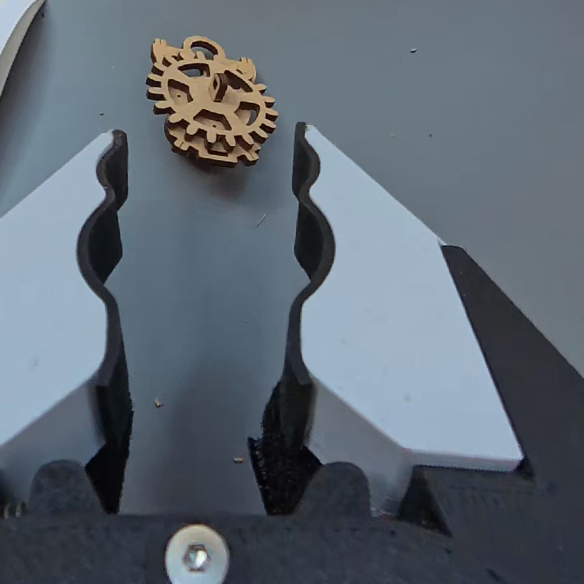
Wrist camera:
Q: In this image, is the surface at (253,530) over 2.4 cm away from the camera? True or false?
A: True.
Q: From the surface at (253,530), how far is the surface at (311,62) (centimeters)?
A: 17.8 cm.
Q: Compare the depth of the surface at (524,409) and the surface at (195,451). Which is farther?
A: The surface at (195,451).
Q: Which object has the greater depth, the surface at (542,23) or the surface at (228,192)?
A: The surface at (542,23).
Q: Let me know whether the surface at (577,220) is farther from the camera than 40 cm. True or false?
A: False.
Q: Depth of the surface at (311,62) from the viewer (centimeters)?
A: 19.7 cm.
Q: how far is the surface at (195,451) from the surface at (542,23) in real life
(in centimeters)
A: 21.2 cm.
